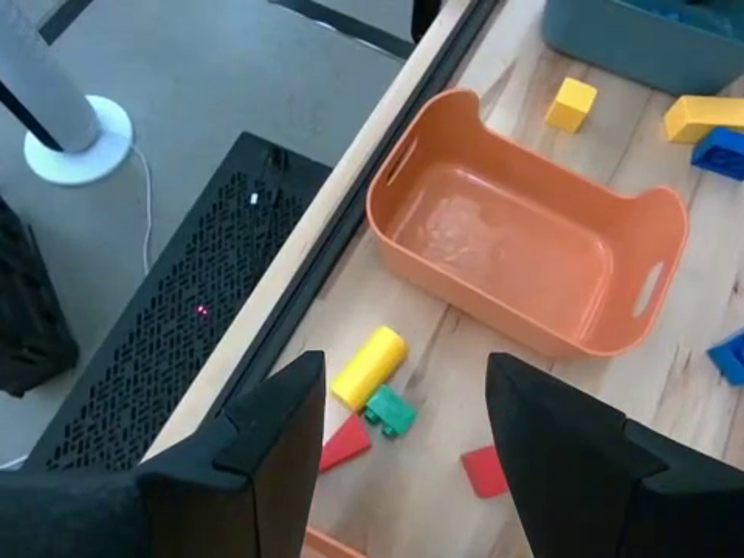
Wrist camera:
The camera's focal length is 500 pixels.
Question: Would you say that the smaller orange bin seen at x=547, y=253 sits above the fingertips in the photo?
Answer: Yes.

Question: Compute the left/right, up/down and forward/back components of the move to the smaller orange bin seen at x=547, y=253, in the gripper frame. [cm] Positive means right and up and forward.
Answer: +14.4, -6.3, +30.5

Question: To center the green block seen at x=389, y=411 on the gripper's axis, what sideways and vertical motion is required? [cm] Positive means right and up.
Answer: +0.9, -14.5

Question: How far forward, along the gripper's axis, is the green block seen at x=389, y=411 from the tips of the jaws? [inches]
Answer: 7.8

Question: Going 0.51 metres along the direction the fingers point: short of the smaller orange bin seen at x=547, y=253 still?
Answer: No.

